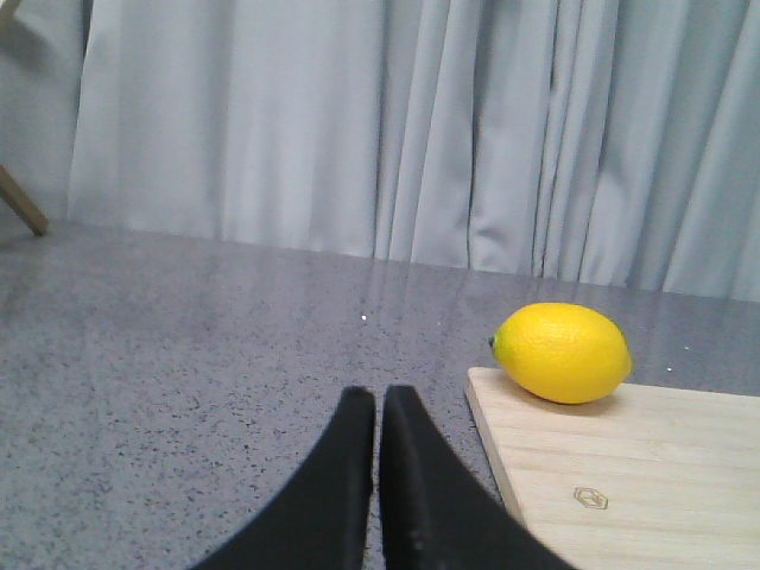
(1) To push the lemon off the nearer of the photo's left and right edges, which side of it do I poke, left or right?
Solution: left
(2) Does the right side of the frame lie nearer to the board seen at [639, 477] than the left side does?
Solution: yes
